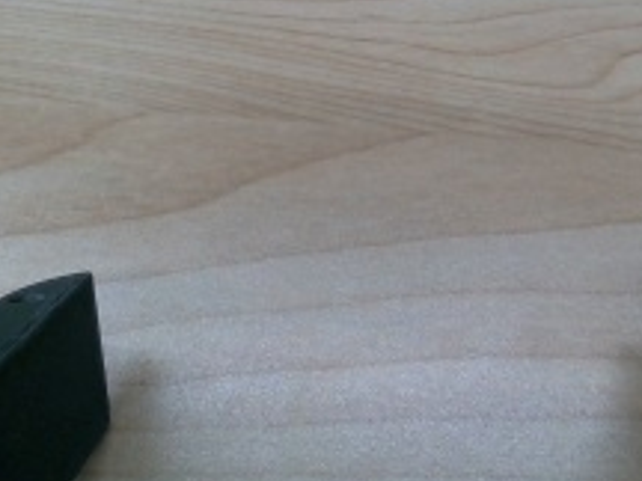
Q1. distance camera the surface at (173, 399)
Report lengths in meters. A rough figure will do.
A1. Depth: 0.10 m.

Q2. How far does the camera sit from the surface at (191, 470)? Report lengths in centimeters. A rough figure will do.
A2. 10 cm from the camera.

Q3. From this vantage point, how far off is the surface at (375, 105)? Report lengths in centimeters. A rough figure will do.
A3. Around 13 cm.

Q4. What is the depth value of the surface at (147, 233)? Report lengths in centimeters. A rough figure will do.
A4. 12 cm, roughly.

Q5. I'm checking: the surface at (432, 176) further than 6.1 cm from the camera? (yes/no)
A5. yes

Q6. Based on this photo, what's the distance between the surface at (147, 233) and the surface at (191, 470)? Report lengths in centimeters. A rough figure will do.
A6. 4 cm

